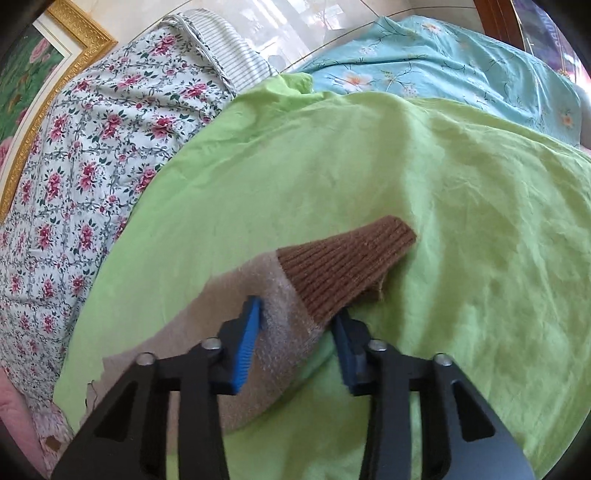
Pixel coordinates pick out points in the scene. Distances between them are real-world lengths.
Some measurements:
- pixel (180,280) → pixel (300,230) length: 15.6 centimetres.
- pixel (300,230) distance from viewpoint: 19.1 centimetres.
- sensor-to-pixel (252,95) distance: 31.6 centimetres.
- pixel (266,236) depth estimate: 20.7 centimetres.
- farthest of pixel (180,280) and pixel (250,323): Pixel (180,280).
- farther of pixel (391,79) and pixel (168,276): Pixel (391,79).
